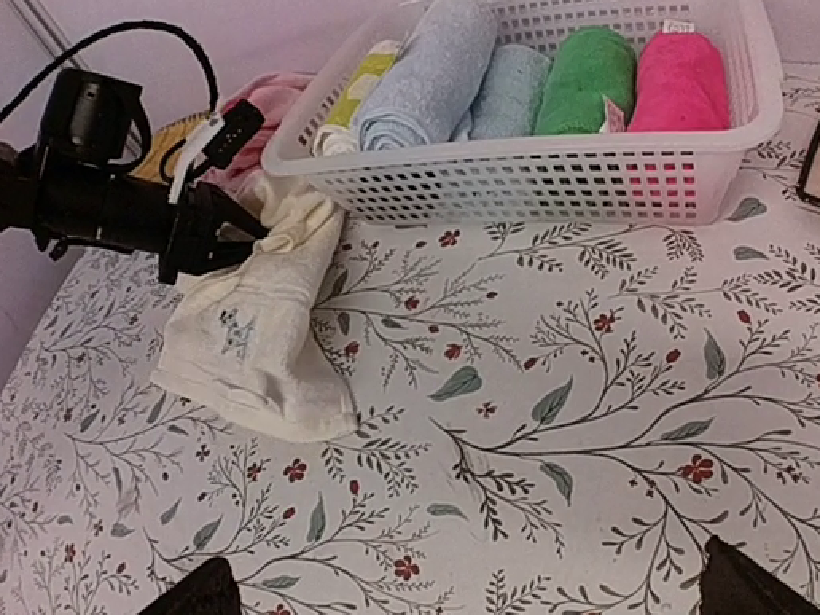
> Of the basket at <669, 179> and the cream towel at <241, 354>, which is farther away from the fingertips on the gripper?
the cream towel
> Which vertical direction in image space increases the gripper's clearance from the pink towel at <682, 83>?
down
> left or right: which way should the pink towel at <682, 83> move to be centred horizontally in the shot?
left
